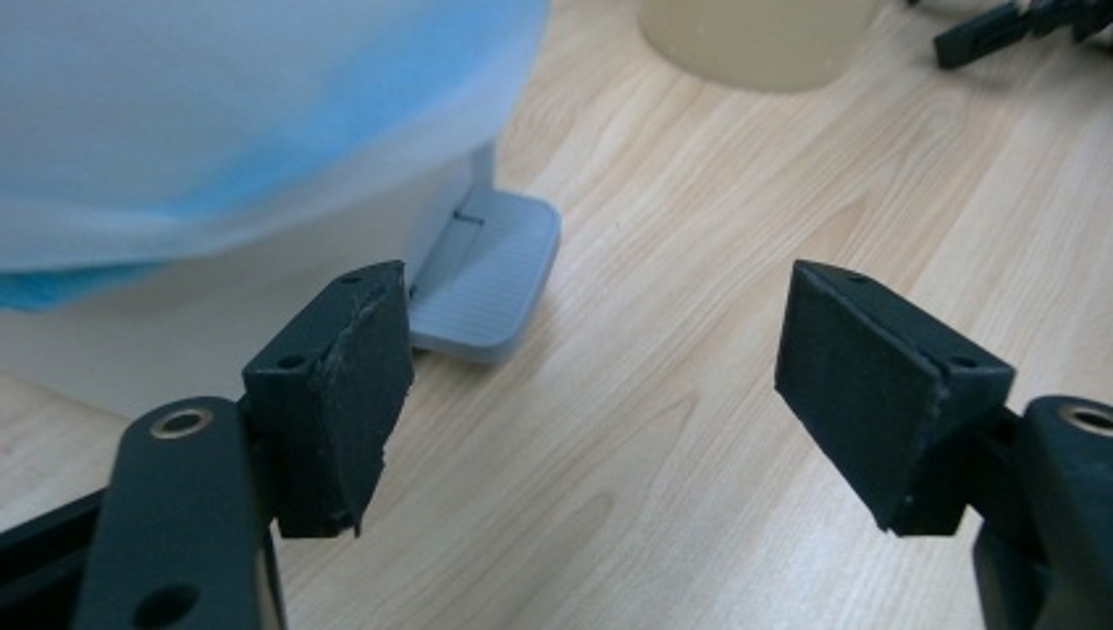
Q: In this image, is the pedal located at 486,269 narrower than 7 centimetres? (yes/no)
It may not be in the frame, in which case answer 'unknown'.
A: yes
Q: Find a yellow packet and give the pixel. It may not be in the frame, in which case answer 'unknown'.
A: unknown
